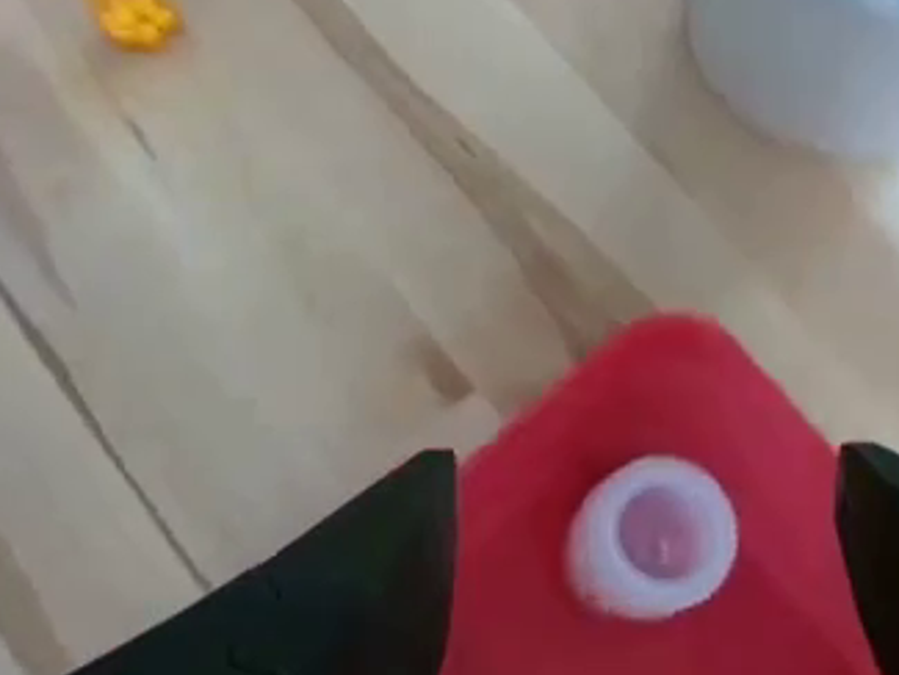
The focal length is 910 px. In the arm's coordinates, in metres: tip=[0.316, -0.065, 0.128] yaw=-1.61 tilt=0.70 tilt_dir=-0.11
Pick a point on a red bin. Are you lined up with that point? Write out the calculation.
Red bin: pixel (654, 662)
Spot straight below the gripper: (613, 556)
Gap right in the picture ≈ 0.016 m
Gap up in the picture ≈ -0.020 m
Picture right, in the arm's axes = (cos(yaw), sin(yaw)) = (cos(-1.61), sin(-1.61)) = (-0.039, -0.999)
Picture up, in the arm's axes = (-sin(yaw), cos(yaw)) = (0.999, -0.039)
Move = gap right · picture right + gap up · picture up = 0.016 · (-0.039, -0.999) + (-0.020) · (0.999, -0.039) = (-0.021, -0.015) m
New position = tip + move = (0.316, -0.065) + (-0.021, -0.015) = (0.295, -0.080) m
Length of the move = √((-0.021)² + (-0.015)²) = 0.026 m
Lined up (within 0.02 m)? 0.026 ≥ 0.02, so no
